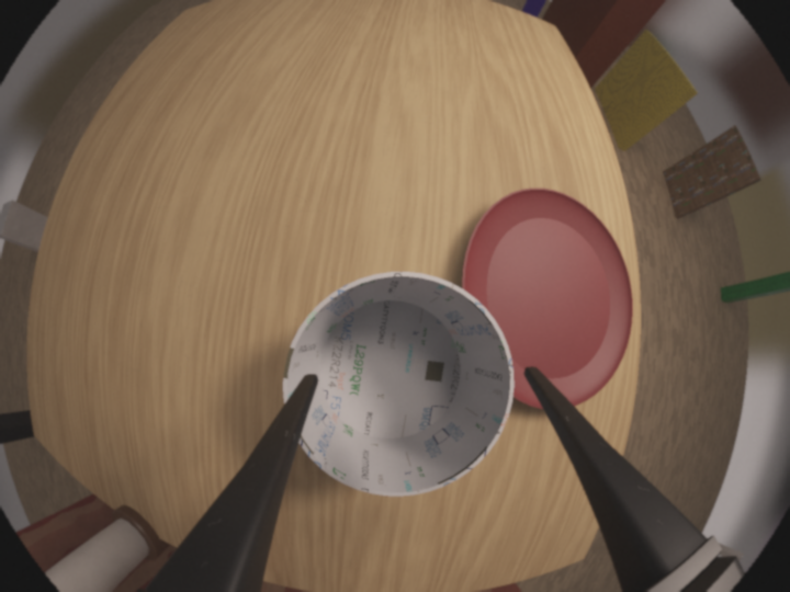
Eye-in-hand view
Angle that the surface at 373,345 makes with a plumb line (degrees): 90
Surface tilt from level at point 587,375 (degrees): 23
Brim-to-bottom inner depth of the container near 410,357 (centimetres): 8.9
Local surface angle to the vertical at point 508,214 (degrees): 65
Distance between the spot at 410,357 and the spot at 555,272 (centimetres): 17.5
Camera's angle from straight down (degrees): 10
